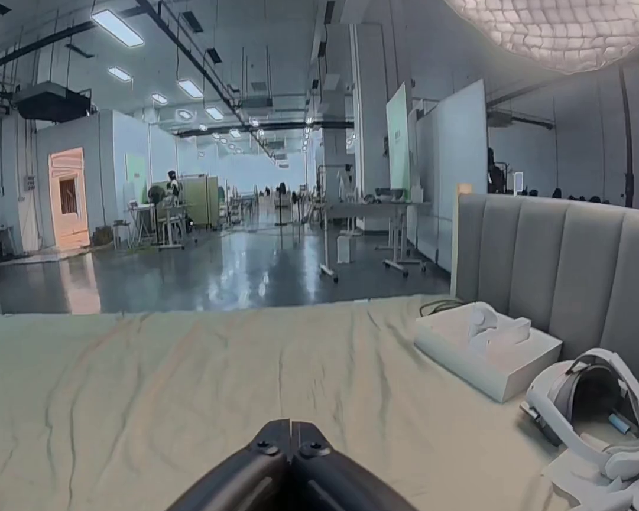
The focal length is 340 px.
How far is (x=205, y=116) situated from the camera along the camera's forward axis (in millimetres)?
7263

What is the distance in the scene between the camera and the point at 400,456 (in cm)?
42.1

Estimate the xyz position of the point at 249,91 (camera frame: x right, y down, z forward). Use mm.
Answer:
(-1606, -4003, 7491)

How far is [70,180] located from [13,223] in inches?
65.88

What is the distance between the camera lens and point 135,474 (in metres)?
0.354

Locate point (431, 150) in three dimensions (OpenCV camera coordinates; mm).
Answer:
(1319, -1241, 3738)

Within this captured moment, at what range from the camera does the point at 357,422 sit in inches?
19.84

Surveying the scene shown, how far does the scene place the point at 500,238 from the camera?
841 millimetres

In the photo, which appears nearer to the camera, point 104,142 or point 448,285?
point 448,285

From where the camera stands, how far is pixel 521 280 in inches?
29.71

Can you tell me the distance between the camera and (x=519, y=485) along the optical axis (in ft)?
1.092

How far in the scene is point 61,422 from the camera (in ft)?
1.398

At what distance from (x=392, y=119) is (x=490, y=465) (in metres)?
4.639

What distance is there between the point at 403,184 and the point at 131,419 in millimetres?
4046

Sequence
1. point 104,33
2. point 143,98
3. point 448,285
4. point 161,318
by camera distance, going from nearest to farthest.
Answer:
point 161,318 → point 448,285 → point 104,33 → point 143,98

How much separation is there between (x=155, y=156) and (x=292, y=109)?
3.359 metres

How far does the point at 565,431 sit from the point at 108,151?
801.3cm

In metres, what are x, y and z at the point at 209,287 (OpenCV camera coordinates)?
(-1.120, 0.318, 3.302)

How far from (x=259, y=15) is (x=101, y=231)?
562.7cm

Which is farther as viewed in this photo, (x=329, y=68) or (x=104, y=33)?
(x=329, y=68)

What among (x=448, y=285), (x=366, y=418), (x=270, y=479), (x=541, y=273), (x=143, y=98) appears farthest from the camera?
(x=143, y=98)

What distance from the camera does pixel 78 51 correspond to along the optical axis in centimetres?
504.6

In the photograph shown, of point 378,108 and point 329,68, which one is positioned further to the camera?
point 329,68
